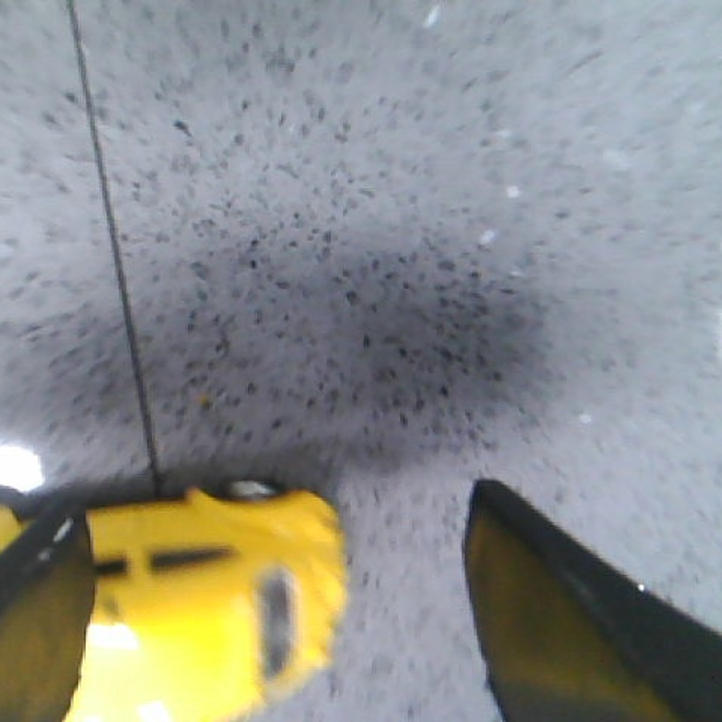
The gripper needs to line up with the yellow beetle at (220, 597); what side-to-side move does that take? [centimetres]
1.3 cm to the left
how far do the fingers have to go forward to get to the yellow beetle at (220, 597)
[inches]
0.8 in
